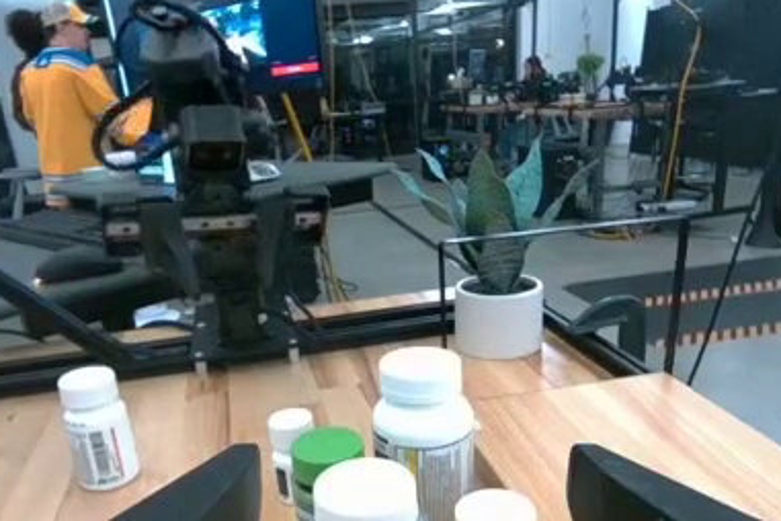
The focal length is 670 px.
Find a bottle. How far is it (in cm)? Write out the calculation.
Location: (107, 466)
Endpoints: (84, 367), (112, 489)
Span in the image = √((112 − 84)² + (489 − 367)²) = 125 px
Actual span ≈ 10.2 cm
Distance from the camera = focal length × actual span ÷ span in the image = 670 × 10.2 ÷ 125 = 54.7 cm
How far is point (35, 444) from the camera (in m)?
0.631
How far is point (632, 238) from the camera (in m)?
4.088
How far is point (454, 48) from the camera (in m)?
4.605
